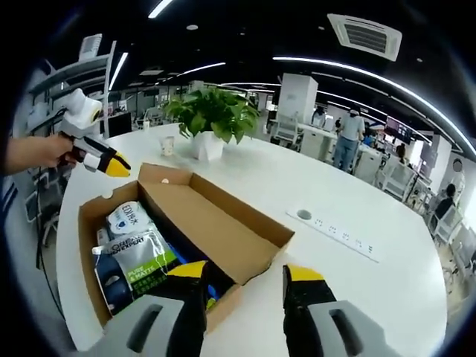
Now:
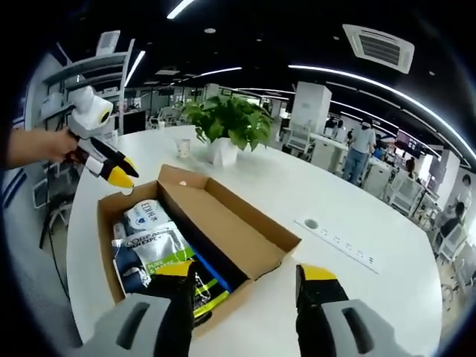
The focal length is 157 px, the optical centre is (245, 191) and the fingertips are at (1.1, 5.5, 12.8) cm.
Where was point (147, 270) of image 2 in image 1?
[128, 278]
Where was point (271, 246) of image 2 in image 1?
[262, 242]
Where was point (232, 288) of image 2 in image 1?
[219, 294]
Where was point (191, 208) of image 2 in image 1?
[172, 207]
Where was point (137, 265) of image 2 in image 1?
[117, 273]
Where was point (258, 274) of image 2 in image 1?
[246, 277]
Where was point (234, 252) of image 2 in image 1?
[219, 253]
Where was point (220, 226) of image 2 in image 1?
[204, 224]
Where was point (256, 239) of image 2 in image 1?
[246, 235]
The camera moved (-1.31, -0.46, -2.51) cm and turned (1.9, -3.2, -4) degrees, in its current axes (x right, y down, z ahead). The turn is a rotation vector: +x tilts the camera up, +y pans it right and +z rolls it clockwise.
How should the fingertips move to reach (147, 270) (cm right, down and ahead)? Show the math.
Match in image 1: (128, 278)
Lens distortion: too large to triangulate
Estimated depth ≈ 15.6 cm
Right of the camera ≈ -12.6 cm
Down from the camera ≈ 10.4 cm
From the fingertips = (right, down, depth) - fingertips = (-12.6, 10.4, 15.6) - (1.1, 5.5, 12.8) = (-13.7, 4.9, 2.8) cm
Would the fingertips close on that exact spot? no
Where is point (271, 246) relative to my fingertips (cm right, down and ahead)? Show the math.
Match in image 1: (262, 242)
Lens distortion: small
Without the rotation = (262, 242) rotated by (-1.9, 3.2, 4) degrees = (267, 250)
Shift in x = 267 - 271 = -4 px, too small to triangulate
Estimated depth ≈ 29.7 cm
Right of the camera ≈ 5.3 cm
Down from the camera ≈ 11.1 cm
From the fingertips = (right, down, depth) - fingertips = (5.3, 11.1, 29.7) - (1.1, 5.5, 12.8) = (4.2, 5.6, 16.9) cm
Would the fingertips close on that exact spot? no
